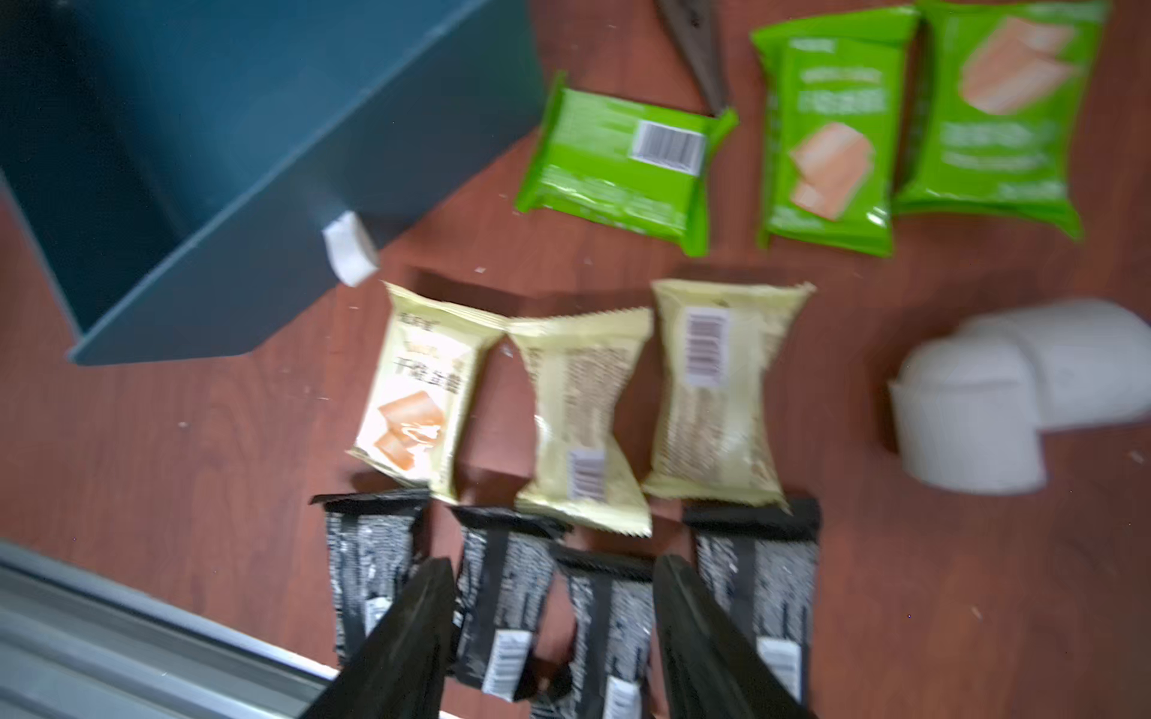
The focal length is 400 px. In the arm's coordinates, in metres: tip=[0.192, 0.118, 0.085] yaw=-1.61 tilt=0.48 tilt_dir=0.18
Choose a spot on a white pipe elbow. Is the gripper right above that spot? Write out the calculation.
White pipe elbow: at (996, 399)
Spot straight below the gripper: (580, 506)
Gap right in the picture: about 0.130 m
Gap up in the picture: about 0.039 m
Picture right, in the arm's axes = (cos(yaw), sin(yaw)) = (cos(-1.61), sin(-1.61)) = (-0.039, -0.999)
Picture up, in the arm's axes = (-sin(yaw), cos(yaw)) = (0.999, -0.039)
Move = gap right * picture right + gap up * picture up = 0.130 * (-0.039, -0.999) + 0.039 * (0.999, -0.039) = (0.034, -0.131) m
Target = tip + move = (0.192, 0.118) + (0.034, -0.131) = (0.226, -0.013) m
Length of the move = sqrt(0.034^2 + (-0.131)^2) = 0.135 m
Lined up (within 0.02 m)? 0.135 >= 0.02, so no
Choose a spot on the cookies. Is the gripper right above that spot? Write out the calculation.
Cookies: at (579, 411)
Spot straight below the gripper: (580, 506)
Gap right in the picture: about 0.000 m
Gap up in the picture: about 0.032 m
Picture right, in the arm's axes = (cos(yaw), sin(yaw)) = (cos(-1.61), sin(-1.61)) = (-0.039, -0.999)
Picture up, in the arm's axes = (-sin(yaw), cos(yaw)) = (0.999, -0.039)
Move = gap right * picture right + gap up * picture up = 0.000 * (-0.039, -0.999) + 0.032 * (0.999, -0.039) = (0.032, -0.001) m
Target = tip + move = (0.192, 0.118) + (0.032, -0.001) = (0.224, 0.117) m
Length of the move = sqrt(0.032^2 + (-0.001)^2) = 0.032 m
Lined up (within 0.02 m)? 0.032 >= 0.02, so no
